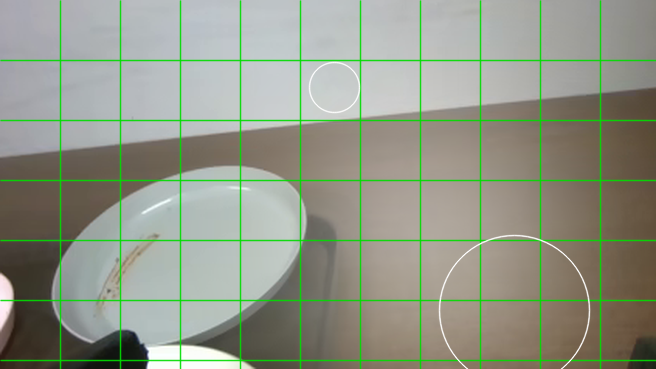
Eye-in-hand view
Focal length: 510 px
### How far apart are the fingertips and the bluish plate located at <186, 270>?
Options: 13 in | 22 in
13 in

